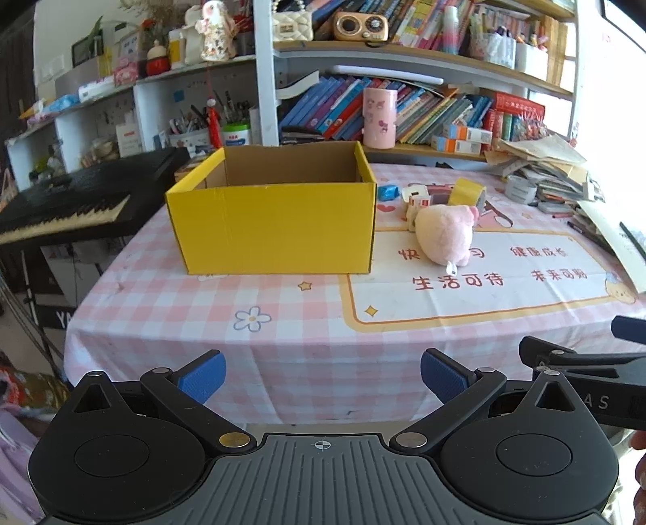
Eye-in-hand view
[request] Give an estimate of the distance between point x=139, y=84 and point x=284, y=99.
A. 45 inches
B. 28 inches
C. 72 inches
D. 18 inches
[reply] D
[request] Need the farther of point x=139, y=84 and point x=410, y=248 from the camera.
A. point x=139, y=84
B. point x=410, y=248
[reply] A
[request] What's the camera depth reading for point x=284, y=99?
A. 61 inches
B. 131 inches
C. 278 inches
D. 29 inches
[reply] D
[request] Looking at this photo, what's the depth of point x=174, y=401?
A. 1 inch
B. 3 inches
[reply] B
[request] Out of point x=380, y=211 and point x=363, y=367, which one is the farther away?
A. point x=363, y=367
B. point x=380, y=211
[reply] B
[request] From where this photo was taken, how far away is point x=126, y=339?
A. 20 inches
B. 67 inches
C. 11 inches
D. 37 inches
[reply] C
